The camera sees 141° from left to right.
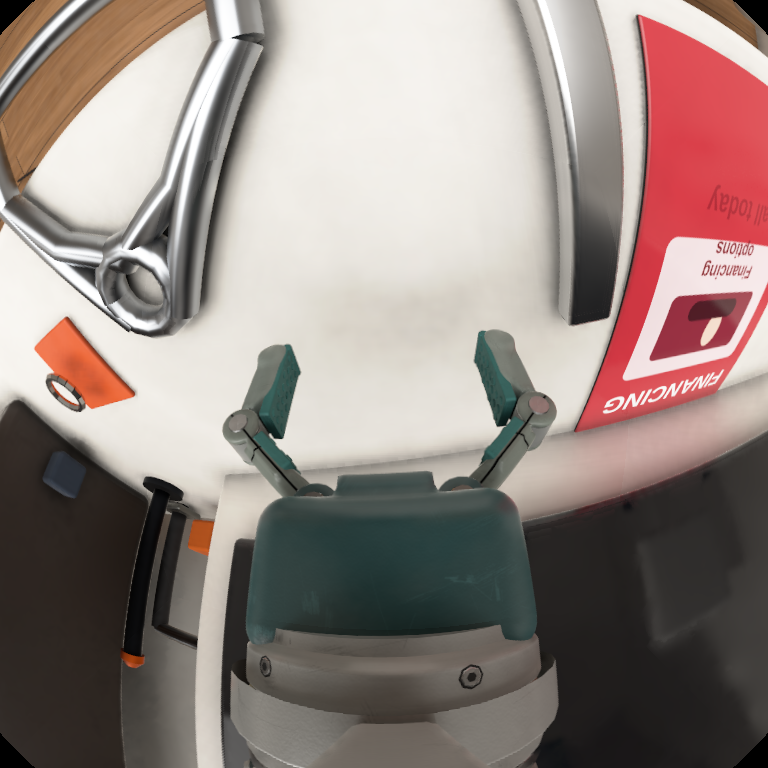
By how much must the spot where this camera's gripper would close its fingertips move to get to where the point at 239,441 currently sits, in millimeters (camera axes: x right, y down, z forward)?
(-44, 31, -33)

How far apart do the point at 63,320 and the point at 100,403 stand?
0.106 meters

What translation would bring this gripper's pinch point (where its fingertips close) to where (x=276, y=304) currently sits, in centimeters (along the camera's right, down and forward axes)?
(-5.9, -3.0, 3.9)

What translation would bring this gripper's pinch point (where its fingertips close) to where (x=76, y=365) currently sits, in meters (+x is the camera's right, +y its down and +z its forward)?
(-0.266, -0.003, 0.057)

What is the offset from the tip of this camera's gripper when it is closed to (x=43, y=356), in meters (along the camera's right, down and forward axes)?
(-0.317, -0.012, 0.046)

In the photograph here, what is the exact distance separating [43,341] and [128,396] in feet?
0.340

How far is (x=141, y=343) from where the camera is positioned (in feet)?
0.568

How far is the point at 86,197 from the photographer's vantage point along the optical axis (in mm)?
91

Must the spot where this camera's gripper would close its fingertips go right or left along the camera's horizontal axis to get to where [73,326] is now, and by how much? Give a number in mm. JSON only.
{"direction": "left", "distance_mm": 235}

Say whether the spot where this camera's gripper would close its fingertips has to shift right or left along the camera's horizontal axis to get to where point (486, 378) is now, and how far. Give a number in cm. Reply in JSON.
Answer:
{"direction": "right", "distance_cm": 3.6}

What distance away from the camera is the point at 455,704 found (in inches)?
1.01

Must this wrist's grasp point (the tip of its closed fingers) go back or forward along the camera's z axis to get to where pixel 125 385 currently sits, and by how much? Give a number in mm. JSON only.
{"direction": "forward", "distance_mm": 82}

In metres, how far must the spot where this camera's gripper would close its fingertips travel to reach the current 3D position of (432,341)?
0.068

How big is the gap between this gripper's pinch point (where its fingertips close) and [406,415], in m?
0.123

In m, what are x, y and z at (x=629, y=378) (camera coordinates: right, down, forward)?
(0.200, -0.004, 0.201)

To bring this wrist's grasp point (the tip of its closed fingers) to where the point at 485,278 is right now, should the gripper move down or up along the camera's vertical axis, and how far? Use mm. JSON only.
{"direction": "up", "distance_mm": 41}

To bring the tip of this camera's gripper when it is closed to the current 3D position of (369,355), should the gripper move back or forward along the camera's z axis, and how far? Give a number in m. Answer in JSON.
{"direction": "forward", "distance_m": 0.069}

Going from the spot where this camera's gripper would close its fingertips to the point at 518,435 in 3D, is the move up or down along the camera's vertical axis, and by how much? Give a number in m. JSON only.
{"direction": "down", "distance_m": 0.028}

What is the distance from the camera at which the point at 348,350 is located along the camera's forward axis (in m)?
0.185

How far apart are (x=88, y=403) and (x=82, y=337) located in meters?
0.106
